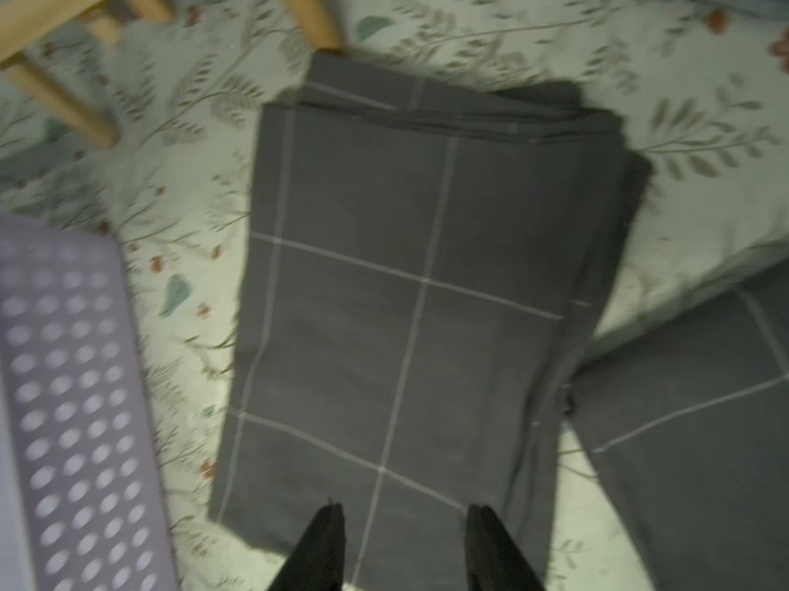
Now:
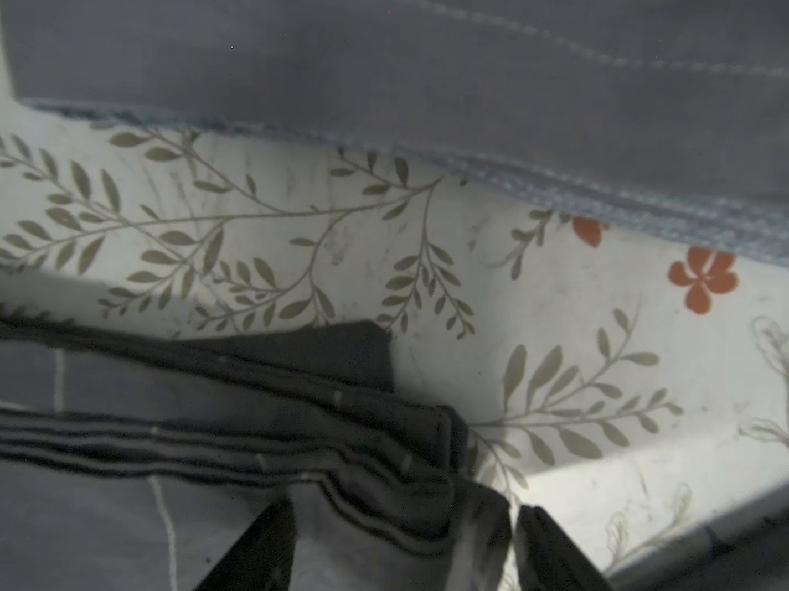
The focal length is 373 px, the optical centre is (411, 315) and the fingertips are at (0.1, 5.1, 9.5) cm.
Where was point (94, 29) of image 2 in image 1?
out of view
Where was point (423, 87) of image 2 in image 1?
out of view
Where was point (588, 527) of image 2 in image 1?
[706, 231]
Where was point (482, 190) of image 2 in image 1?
[651, 7]
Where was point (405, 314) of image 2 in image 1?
[594, 80]
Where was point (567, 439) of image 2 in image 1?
[693, 161]
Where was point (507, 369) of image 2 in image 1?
[654, 113]
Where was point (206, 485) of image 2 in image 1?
[481, 140]
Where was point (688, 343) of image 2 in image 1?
[784, 94]
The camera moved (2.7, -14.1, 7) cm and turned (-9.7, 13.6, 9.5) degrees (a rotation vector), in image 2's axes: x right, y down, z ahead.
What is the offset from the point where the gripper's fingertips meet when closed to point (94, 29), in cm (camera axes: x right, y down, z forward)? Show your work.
In image 1: out of view, so can't triangulate
Estimated depth ≈ 7.8 cm
Right of the camera ≈ -6.6 cm
Down from the camera ≈ -5.6 cm
Offset = (right, down, depth) - fingertips = (-6.6, -5.6, 7.8) - (0.1, 5.1, 9.5) = (-6.7, -10.7, -1.7) cm
Would closing now pinch that exact spot? no
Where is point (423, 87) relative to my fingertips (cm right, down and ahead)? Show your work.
In image 1: out of view, so can't triangulate
Estimated depth ≈ 8.0 cm
Right of the camera ≈ 0.3 cm
Down from the camera ≈ -4.6 cm
Offset = (right, down, depth) - fingertips = (0.3, -4.6, 8.0) - (0.1, 5.1, 9.5) = (0.2, -9.7, -1.5) cm
Would closing now pinch that exact spot? no
